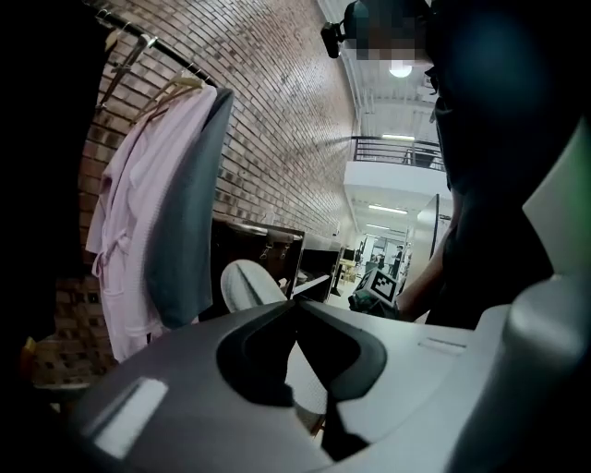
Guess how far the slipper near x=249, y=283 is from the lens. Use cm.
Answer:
Around 24.5cm.
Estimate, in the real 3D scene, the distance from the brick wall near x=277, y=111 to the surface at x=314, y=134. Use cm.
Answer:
Around 70.7cm.
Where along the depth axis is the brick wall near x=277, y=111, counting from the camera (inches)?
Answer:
Around 34.2in.
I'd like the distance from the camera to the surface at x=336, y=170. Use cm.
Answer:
Around 240.7cm.
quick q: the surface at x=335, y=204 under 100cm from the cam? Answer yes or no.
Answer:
No.
